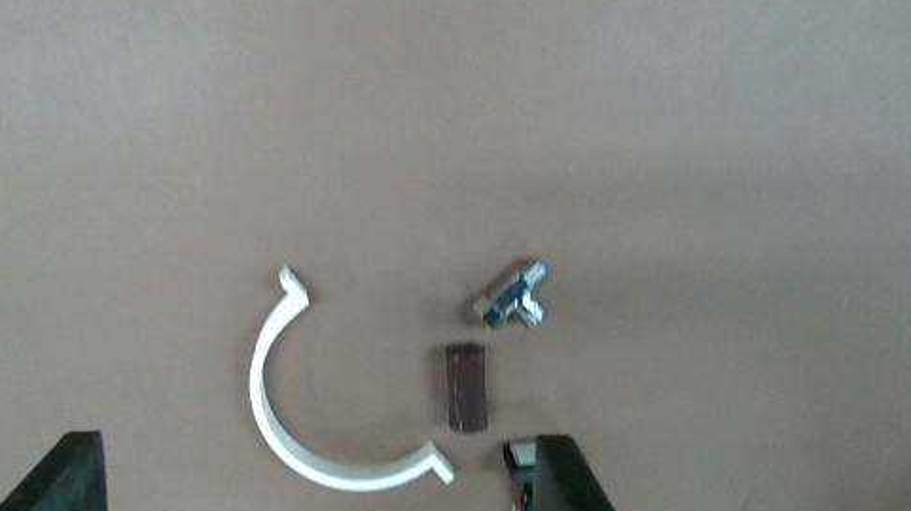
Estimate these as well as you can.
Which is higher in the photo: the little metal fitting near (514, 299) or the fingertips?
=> The little metal fitting near (514, 299)
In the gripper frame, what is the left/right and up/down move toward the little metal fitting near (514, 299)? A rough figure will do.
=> 12 cm to the right, then 4 cm down
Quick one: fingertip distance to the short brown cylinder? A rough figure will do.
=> Approx. 39 cm
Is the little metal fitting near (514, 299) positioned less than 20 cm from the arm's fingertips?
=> Nope
